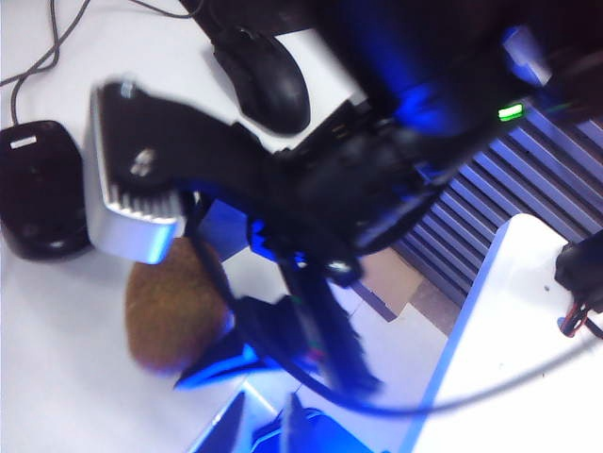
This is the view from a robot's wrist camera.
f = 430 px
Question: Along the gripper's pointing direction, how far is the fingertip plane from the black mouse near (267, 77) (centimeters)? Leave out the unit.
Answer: 31.1

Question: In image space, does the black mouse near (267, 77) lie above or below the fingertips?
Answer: above

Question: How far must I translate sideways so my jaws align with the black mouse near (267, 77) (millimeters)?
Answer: left by 29

